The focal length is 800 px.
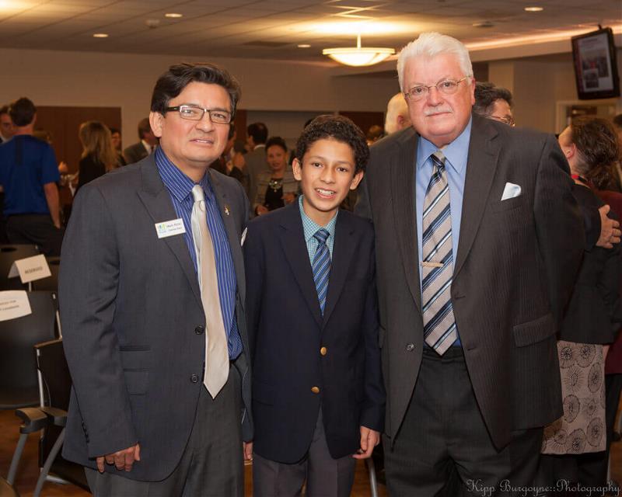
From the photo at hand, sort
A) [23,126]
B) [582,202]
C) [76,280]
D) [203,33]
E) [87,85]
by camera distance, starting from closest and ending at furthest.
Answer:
1. [76,280]
2. [582,202]
3. [23,126]
4. [203,33]
5. [87,85]

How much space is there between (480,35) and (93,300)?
434 inches

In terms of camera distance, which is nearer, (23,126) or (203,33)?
(23,126)

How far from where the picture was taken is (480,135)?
2357 millimetres

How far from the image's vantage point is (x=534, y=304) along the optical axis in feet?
7.68

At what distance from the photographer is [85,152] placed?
25.2ft

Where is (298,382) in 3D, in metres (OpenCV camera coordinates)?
(-0.04, 0.40, 2.38)

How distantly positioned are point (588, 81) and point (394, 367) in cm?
867

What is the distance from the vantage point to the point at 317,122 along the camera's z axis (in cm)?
251

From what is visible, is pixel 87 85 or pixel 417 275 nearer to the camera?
pixel 417 275

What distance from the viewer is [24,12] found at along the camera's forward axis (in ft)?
32.9

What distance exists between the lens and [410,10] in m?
9.54

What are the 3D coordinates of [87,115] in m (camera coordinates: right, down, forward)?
(-4.22, -2.51, 15.17)

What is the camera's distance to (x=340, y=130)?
8.03ft

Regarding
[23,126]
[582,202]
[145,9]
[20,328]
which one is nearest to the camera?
[582,202]

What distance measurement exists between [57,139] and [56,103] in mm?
658

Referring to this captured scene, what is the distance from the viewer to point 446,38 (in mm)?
2346

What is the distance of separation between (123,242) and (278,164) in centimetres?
527

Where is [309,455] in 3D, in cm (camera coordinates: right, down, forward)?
(-1, 63, 244)

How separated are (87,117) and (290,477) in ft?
45.3

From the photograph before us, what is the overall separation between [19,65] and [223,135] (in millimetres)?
13466

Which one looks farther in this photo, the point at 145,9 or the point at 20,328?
the point at 145,9

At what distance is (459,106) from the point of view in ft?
7.60
